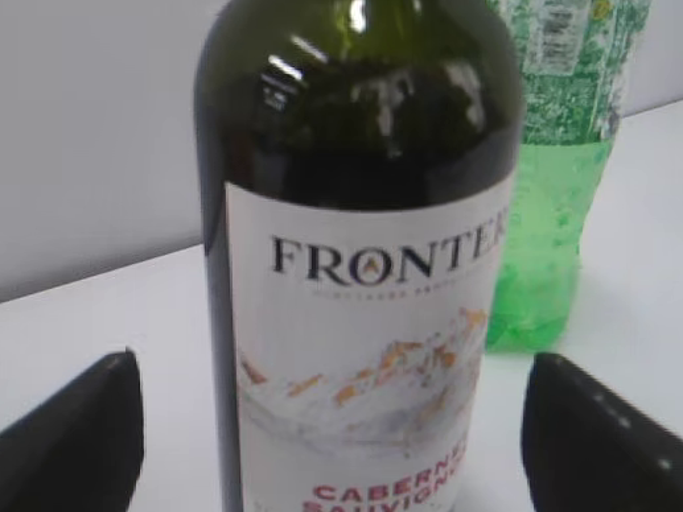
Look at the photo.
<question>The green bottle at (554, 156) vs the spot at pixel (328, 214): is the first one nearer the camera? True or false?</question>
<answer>False</answer>
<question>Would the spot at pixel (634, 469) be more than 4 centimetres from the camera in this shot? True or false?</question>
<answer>True</answer>
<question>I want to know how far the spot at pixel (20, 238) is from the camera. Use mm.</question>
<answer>~291 millimetres</answer>
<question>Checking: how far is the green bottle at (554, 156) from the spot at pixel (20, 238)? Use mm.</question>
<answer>~229 millimetres</answer>
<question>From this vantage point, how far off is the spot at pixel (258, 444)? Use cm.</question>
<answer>~13.0 centimetres</answer>
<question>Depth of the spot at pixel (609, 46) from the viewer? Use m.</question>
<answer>~0.201 metres</answer>
